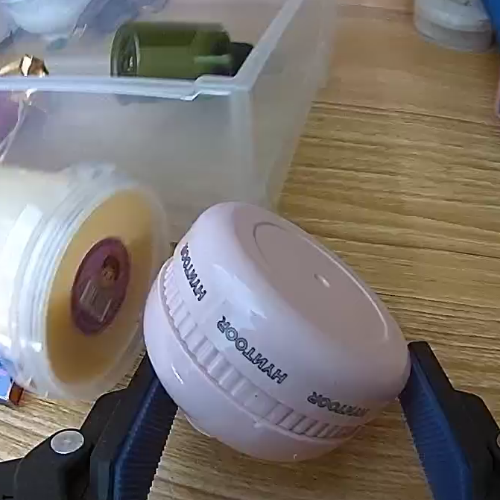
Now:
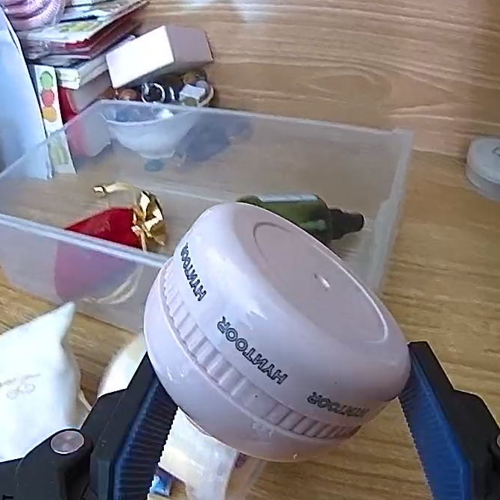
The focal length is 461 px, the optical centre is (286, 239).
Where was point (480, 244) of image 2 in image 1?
[435, 88]
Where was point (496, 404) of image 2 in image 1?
[472, 266]
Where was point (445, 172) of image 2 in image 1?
[390, 24]
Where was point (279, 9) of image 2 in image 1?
out of view
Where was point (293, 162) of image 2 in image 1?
[197, 3]
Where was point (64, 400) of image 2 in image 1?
out of view
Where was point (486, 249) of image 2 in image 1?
[443, 93]
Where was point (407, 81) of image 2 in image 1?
out of view
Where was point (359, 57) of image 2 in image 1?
out of view
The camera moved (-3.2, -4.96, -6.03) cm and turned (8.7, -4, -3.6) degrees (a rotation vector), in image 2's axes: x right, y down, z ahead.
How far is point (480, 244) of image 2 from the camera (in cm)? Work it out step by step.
Match in image 1: (435, 88)
Lens distortion: too large to triangulate
Depth by eye ≈ 32.3 cm
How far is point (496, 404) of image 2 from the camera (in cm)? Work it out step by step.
Match in image 1: (472, 266)
Lens distortion: too large to triangulate
Depth by eye ≈ 22.1 cm
